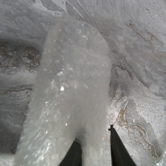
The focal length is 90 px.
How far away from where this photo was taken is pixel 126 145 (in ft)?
0.55

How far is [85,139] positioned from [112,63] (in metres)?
0.12

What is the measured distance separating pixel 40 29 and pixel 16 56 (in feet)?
0.18

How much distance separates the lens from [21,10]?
0.528 feet

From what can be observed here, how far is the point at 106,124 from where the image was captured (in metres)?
0.17

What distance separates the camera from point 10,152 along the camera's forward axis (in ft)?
0.53

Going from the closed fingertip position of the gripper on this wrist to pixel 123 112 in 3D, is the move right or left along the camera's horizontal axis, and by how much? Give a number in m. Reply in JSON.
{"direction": "right", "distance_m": 0.061}

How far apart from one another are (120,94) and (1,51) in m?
0.20

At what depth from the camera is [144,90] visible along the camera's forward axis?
6.61 inches

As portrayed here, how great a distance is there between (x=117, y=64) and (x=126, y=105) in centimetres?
7.6

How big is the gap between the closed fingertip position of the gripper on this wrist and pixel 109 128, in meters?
0.08

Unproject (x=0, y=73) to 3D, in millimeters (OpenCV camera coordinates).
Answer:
(-119, -13, 160)

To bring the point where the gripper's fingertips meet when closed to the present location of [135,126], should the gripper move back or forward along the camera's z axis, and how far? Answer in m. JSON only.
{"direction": "forward", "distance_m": 0.073}

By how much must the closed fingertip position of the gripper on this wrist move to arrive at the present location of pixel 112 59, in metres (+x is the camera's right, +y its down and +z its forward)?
(0.037, -0.090, 0.071)

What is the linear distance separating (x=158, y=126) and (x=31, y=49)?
0.883 ft

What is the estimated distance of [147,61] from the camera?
168mm

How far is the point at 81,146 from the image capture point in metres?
0.08

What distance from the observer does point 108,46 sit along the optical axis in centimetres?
16.5

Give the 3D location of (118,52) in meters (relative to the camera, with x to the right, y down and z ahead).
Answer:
(0.067, -0.053, 0.166)

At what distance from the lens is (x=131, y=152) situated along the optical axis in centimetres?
16.7

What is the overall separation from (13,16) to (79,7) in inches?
4.06

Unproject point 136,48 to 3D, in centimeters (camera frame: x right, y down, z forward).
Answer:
(10.5, -6.4, 16.8)
